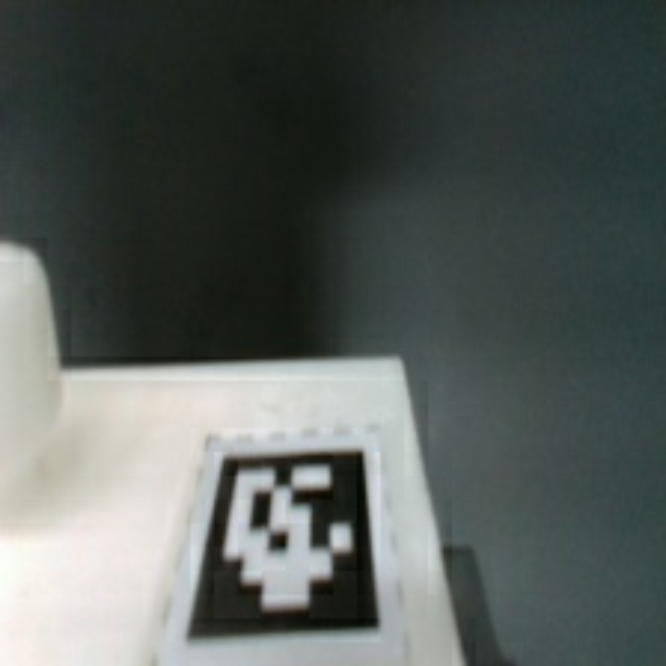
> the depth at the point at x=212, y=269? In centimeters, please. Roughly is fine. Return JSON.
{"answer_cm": 12}
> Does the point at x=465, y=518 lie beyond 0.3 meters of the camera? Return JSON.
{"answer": false}
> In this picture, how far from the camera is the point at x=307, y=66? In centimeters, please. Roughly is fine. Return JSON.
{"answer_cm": 11}
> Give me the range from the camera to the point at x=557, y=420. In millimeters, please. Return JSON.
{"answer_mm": 136}
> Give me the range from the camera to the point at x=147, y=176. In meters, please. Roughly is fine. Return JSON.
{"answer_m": 0.12}
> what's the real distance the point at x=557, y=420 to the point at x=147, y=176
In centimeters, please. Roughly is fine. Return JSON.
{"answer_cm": 12}
